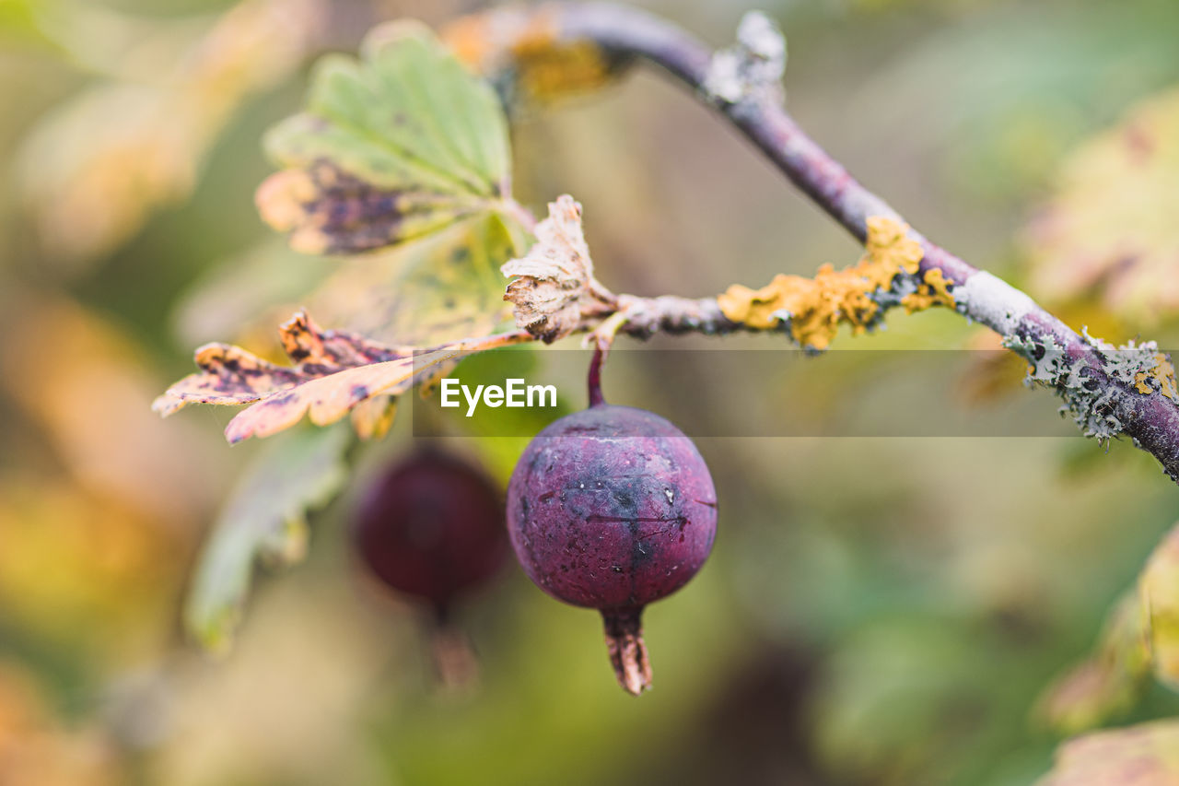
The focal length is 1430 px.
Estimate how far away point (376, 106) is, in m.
0.12
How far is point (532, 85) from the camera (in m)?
0.15
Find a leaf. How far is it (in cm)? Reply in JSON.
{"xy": [315, 375], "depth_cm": 9.4}
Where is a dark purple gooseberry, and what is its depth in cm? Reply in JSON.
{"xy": [613, 518], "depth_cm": 9.1}
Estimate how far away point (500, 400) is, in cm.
12.0
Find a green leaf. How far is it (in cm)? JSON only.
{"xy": [387, 149], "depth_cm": 11.6}
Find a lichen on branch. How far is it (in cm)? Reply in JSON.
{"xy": [842, 291], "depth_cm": 10.0}
